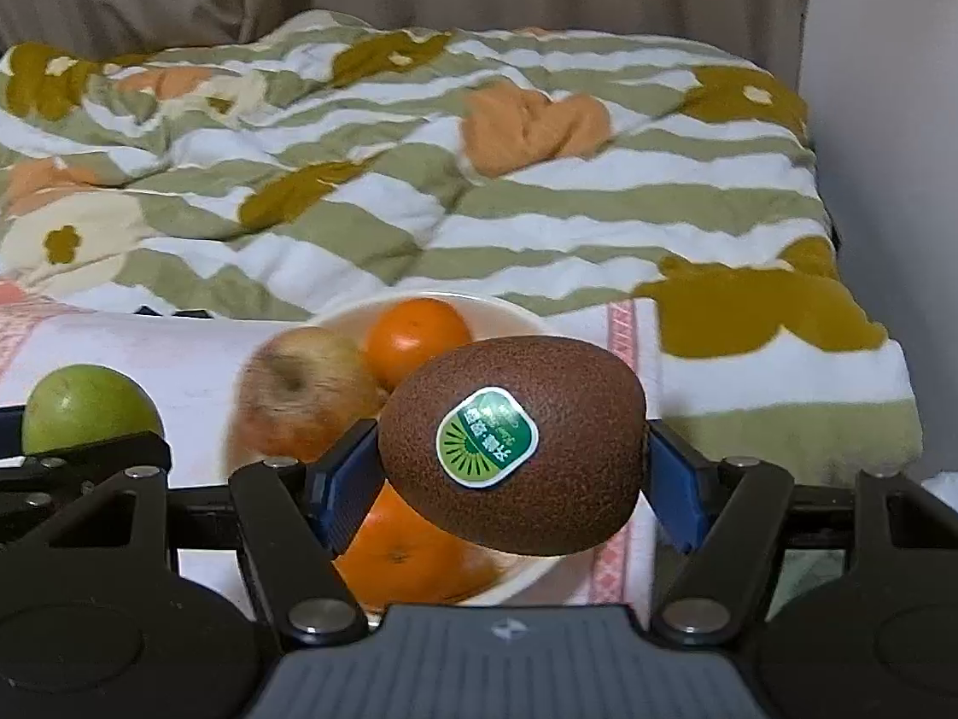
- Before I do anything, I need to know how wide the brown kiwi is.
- Approximately 0.053 meters
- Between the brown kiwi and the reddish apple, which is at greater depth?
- The reddish apple
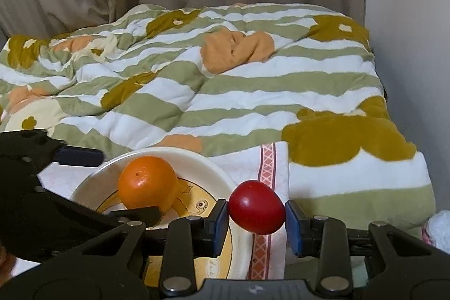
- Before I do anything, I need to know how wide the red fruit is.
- Approximately 0.031 meters
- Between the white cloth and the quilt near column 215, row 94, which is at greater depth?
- The quilt
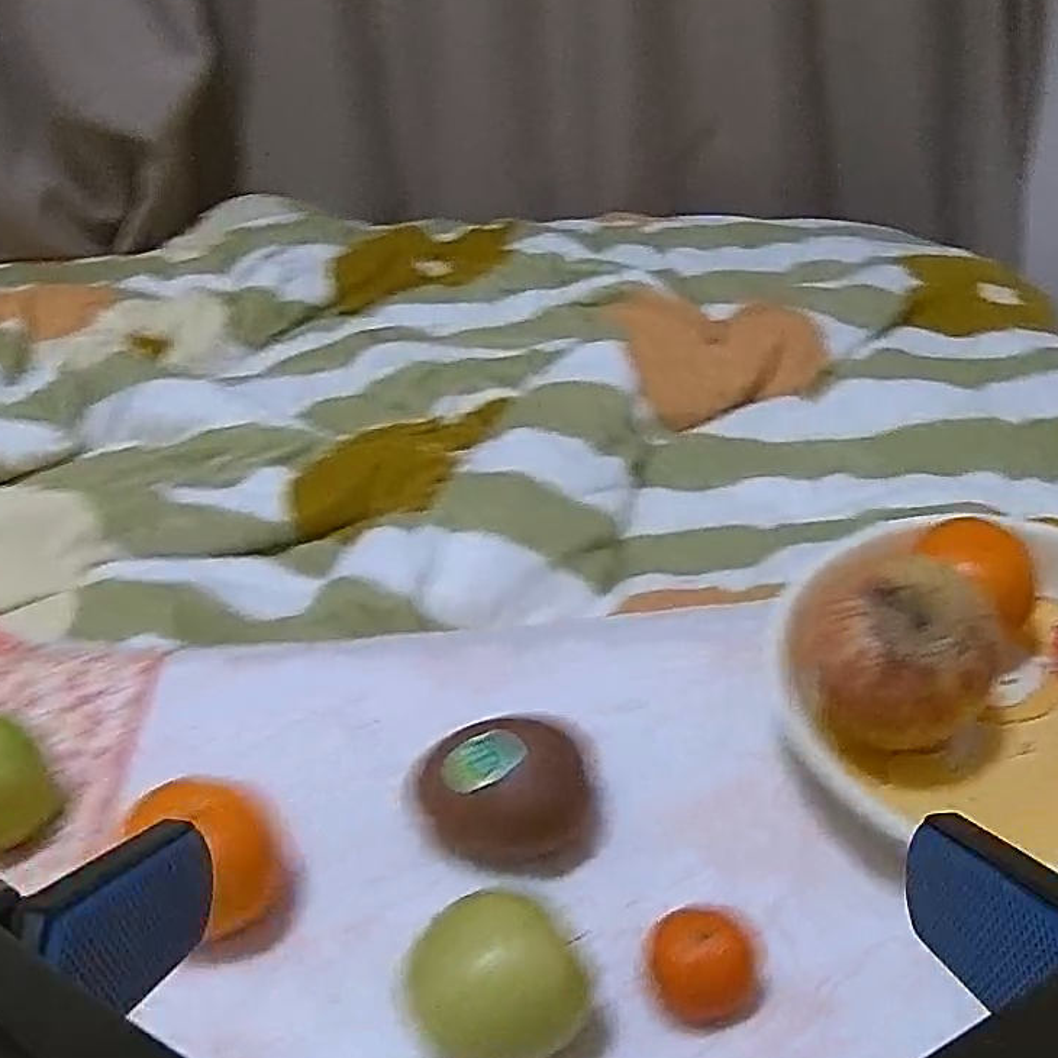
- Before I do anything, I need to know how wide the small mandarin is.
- Approximately 0.034 meters
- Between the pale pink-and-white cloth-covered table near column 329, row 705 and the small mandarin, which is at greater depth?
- The pale pink-and-white cloth-covered table
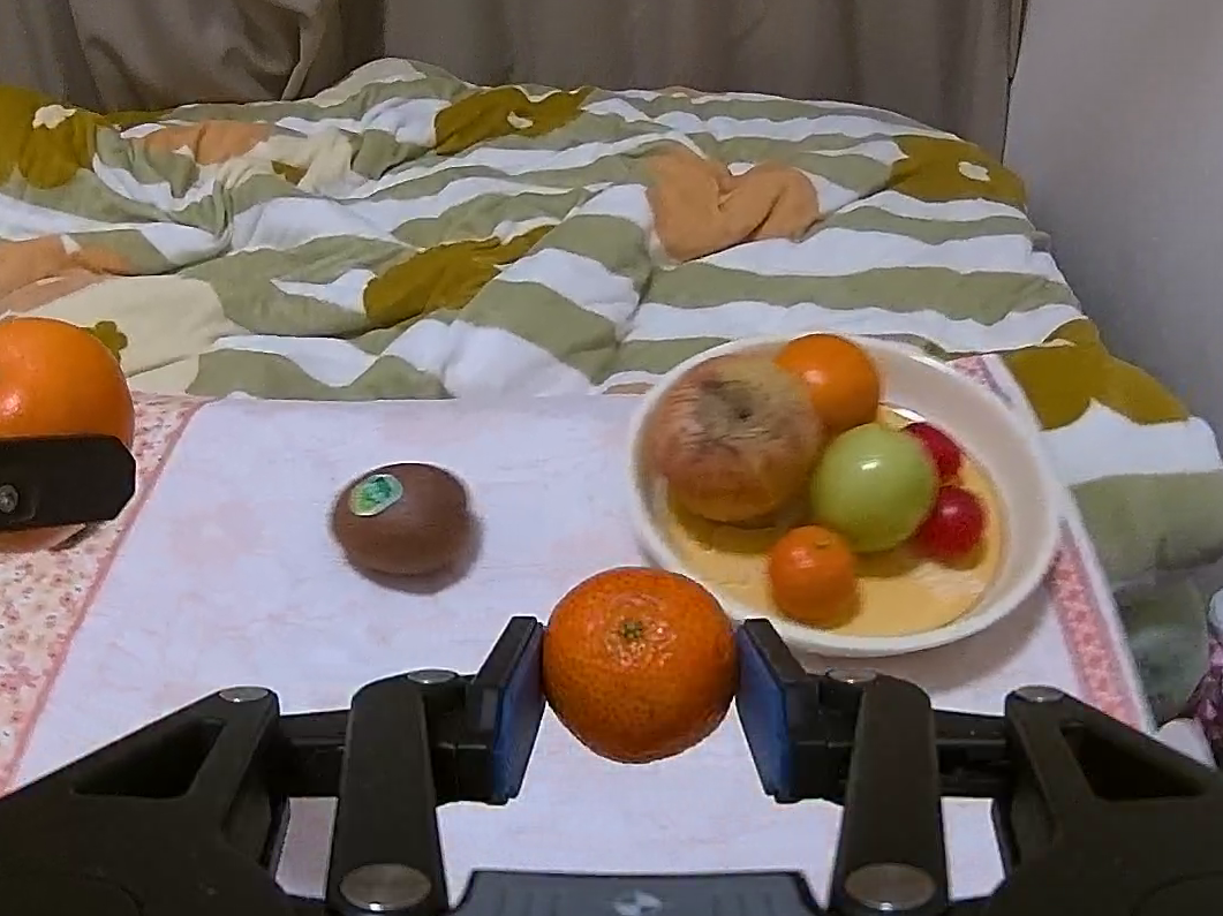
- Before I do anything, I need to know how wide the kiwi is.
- Approximately 0.065 meters
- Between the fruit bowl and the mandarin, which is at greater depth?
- The fruit bowl
